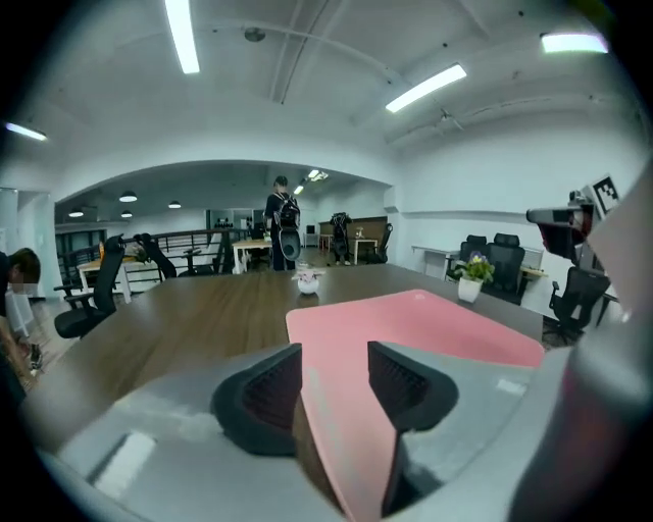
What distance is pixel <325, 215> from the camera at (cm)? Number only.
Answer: 566.0
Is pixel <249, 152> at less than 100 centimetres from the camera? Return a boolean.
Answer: False
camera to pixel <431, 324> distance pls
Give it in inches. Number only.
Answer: 11.2
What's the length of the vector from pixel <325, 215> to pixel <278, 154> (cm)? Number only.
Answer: 365.4
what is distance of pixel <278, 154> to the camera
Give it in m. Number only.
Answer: 2.074
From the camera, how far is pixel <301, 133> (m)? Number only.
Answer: 2.113
